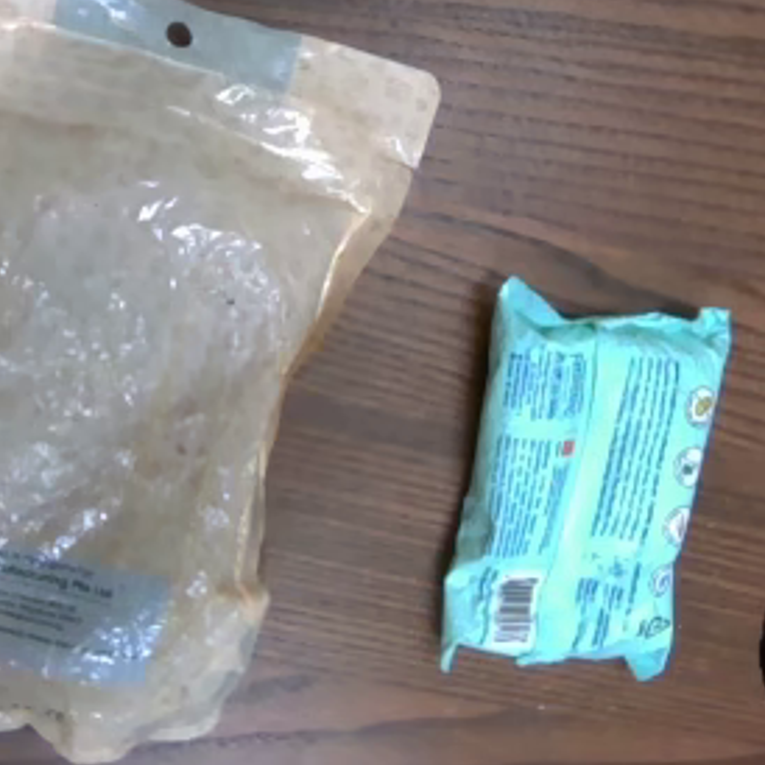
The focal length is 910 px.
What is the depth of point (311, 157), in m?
0.268
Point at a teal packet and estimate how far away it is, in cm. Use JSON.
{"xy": [607, 383], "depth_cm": 27.9}
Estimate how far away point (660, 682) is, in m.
0.320
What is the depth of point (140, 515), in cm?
25.6
